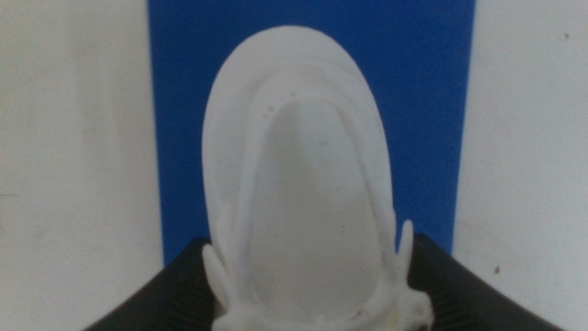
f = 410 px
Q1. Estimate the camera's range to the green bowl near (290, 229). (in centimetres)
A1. I can't see the green bowl here.

